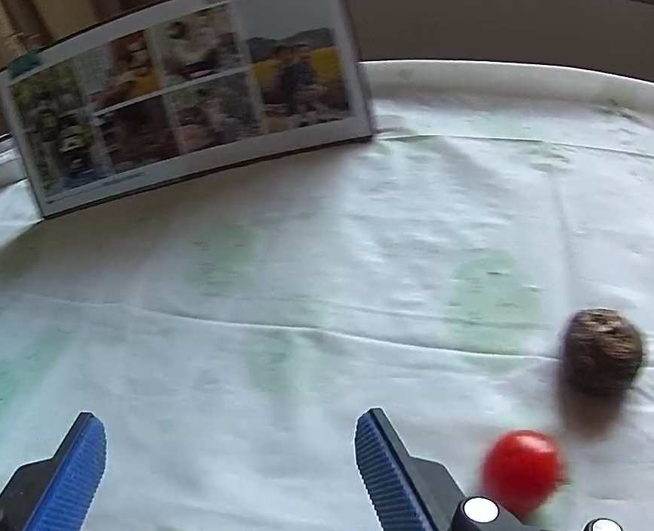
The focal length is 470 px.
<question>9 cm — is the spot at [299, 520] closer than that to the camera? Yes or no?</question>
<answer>no</answer>
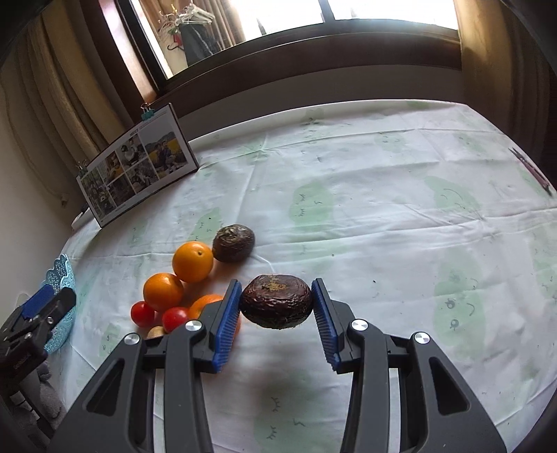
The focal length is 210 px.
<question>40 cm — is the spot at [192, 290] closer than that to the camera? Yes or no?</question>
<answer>yes</answer>
